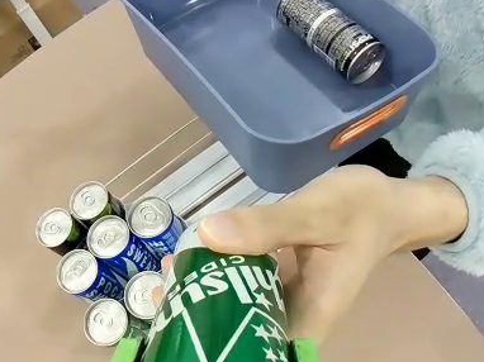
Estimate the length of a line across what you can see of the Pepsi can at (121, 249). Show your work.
Physical size ≈ 4.6 cm
Opposite edges: (106, 263), (137, 236)
Size in pixels = √((137 − 106)² + (263 − 236)²) = 41 px
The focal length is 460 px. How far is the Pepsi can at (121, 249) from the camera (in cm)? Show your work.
Distance = focal length × physical size ÷ size in pixels = 460 × 4.6 ÷ 41 = 51.6 cm
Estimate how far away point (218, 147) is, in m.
0.677
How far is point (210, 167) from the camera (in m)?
0.670
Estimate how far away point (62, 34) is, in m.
0.851
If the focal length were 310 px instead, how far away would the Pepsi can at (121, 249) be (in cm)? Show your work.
Distance = focal length × physical size ÷ size in pixels = 310 × 4.6 ÷ 41 = 34.8 cm
